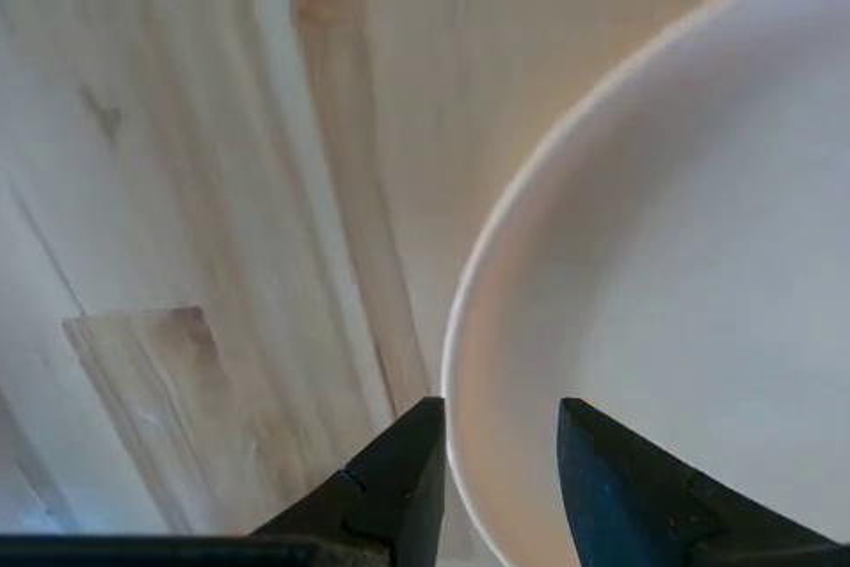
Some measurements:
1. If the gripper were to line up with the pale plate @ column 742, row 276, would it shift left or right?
right
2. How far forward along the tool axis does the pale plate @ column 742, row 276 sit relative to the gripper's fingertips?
3.2 cm
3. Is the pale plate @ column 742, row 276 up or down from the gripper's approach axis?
up
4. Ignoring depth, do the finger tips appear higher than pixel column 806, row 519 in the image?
yes
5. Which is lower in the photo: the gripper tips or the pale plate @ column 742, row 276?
the gripper tips
